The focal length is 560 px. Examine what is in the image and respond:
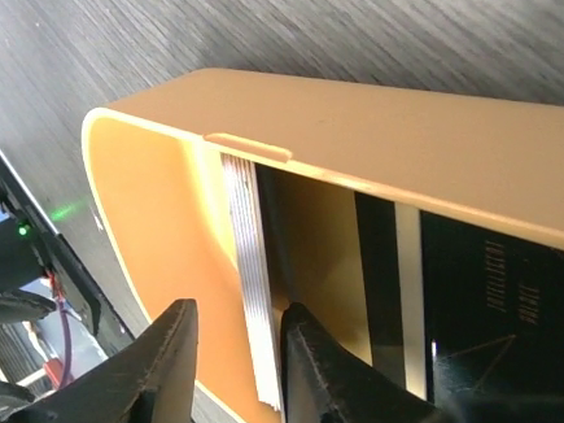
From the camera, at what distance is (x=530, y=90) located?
103 millimetres

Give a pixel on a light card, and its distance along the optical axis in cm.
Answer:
(249, 261), 14.3 cm

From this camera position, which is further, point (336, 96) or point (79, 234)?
point (79, 234)

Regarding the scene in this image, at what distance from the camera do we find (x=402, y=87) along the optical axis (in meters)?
0.124

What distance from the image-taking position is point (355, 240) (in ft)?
0.439

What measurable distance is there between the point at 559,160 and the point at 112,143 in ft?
0.418

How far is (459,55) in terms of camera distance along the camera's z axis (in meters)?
0.110

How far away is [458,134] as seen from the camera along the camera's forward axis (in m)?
0.095

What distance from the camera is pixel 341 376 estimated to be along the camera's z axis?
3.51 inches

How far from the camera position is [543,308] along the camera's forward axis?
98 millimetres

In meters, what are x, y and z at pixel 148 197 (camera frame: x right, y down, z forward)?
(-0.046, -0.005, 0.190)

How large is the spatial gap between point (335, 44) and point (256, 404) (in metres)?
0.113

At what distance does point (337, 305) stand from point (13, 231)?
1.356 feet

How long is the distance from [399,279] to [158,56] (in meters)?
0.124

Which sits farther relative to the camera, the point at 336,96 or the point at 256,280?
the point at 256,280

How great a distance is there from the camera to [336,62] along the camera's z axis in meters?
0.136

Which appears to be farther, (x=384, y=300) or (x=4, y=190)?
(x=4, y=190)

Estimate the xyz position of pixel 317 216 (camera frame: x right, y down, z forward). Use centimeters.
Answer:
(0.9, 0.1, 14.1)
